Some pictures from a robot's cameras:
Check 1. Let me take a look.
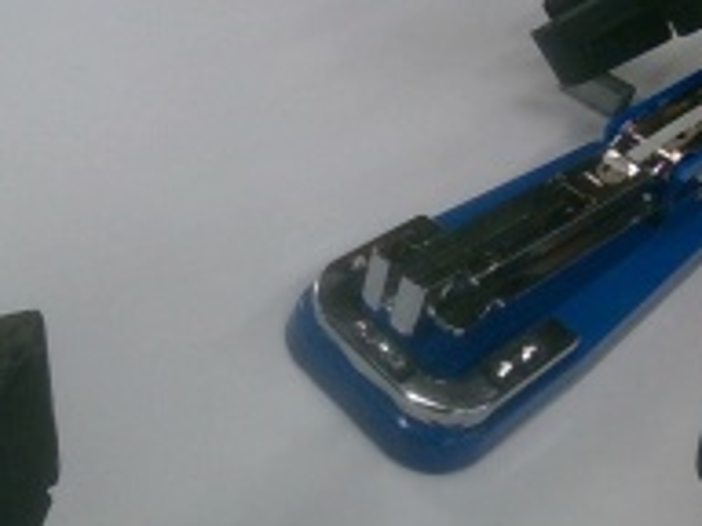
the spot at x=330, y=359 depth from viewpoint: 184 millimeters.
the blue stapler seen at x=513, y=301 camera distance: 185 millimeters.
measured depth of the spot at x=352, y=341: 179 millimeters.
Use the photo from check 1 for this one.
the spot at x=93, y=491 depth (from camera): 162 millimeters.
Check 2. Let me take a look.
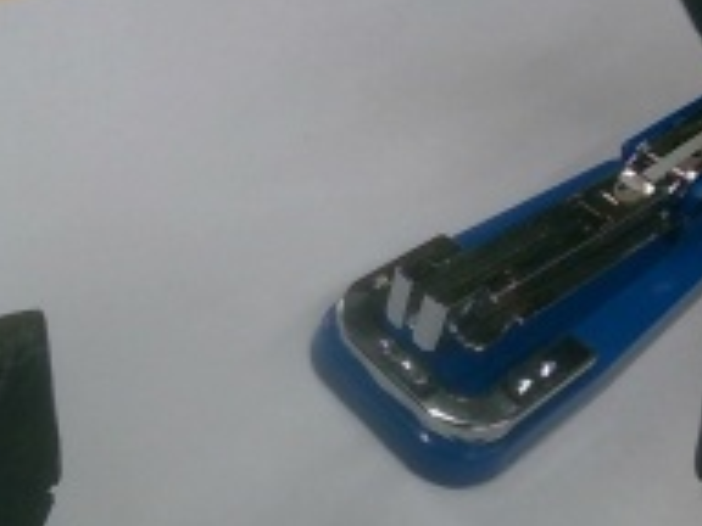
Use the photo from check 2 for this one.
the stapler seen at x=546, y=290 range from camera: 194 millimeters.
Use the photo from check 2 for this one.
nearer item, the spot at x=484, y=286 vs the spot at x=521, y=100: The spot at x=484, y=286.
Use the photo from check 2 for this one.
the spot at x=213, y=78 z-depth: 291 millimeters.
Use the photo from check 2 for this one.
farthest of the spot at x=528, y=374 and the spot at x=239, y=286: The spot at x=239, y=286.
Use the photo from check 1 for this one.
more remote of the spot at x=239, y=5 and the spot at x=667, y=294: The spot at x=239, y=5.
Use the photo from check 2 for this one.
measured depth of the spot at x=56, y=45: 295 millimeters.
